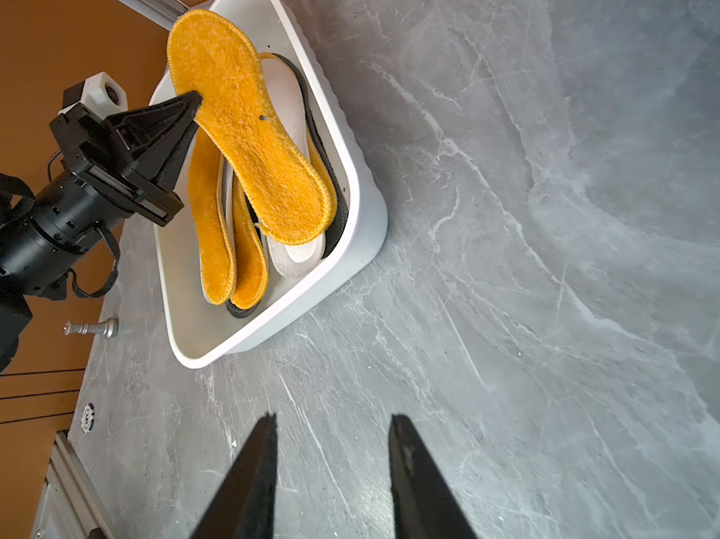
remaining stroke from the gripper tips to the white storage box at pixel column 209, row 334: 9.2 in
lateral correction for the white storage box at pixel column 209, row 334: left
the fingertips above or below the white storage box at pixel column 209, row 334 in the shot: below
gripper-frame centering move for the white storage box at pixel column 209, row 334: left 5.0 in and down 7.1 in
